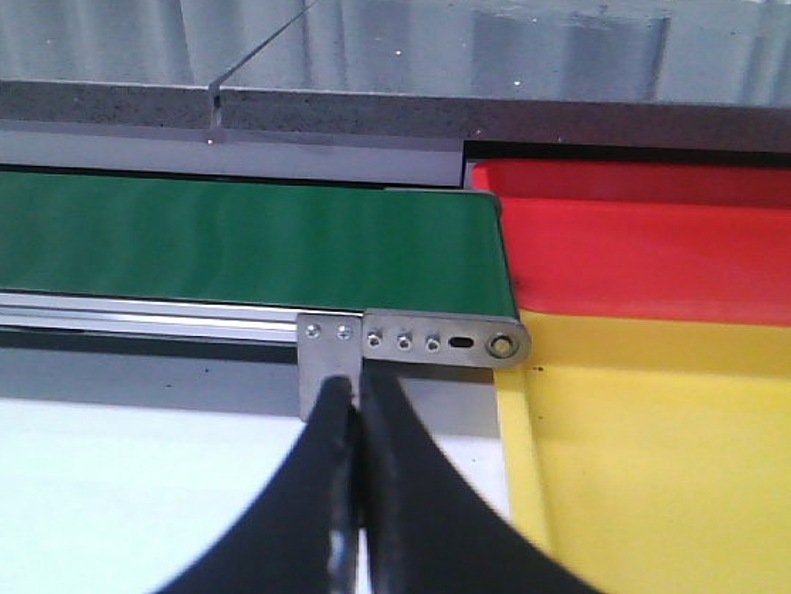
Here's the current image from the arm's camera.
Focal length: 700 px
**Do I correct left or right to get aligned with the yellow tray near (657,434)?**
right

**how far in front of the tool tip is the yellow tray near (657,434), along the approach
Round it.**
roughly 21 cm

**Q: Based on the wrist camera image, which vertical direction must the end effector shift to point directly at the yellow tray near (657,434)?**
down

